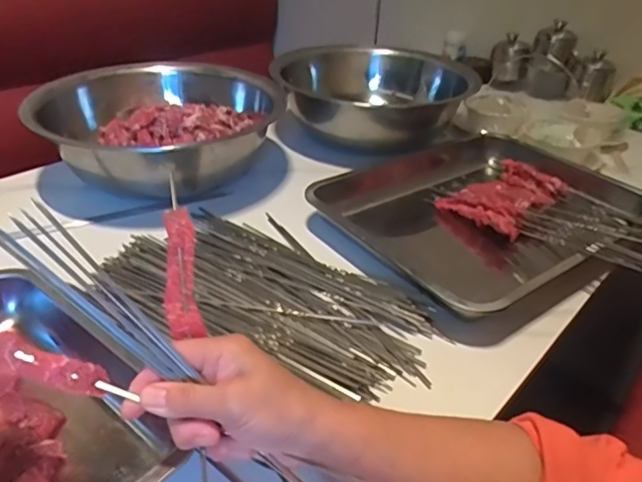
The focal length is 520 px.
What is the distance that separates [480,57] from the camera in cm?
134.4

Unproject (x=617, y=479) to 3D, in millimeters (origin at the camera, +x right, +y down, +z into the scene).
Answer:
(189, 152, 333)

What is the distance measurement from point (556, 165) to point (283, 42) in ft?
4.298

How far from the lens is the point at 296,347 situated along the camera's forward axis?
18.41 inches

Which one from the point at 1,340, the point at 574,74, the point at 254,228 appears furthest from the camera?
the point at 574,74

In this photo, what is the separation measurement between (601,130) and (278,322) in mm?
732

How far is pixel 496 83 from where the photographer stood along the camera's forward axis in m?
1.230

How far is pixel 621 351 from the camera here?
1.344 metres

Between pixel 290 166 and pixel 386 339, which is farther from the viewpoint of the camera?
pixel 290 166

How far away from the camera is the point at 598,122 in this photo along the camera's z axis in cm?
92.3

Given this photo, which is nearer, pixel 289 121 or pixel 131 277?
pixel 131 277

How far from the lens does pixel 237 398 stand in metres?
0.300

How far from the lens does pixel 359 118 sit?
810 mm

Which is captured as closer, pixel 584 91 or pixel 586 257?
pixel 586 257

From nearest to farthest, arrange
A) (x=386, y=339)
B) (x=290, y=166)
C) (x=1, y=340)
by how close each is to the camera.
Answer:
(x=1, y=340), (x=386, y=339), (x=290, y=166)

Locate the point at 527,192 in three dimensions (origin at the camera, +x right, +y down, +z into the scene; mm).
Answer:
(291, -68, 740)

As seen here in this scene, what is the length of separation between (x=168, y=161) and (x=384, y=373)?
383 mm

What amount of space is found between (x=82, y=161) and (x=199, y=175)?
5.61 inches

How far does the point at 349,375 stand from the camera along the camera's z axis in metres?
0.449

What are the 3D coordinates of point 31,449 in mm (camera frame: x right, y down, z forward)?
(-205, 148, 372)

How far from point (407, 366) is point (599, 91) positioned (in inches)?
40.02

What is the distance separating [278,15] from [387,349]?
1.611 m

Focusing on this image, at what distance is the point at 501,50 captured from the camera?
121.3cm
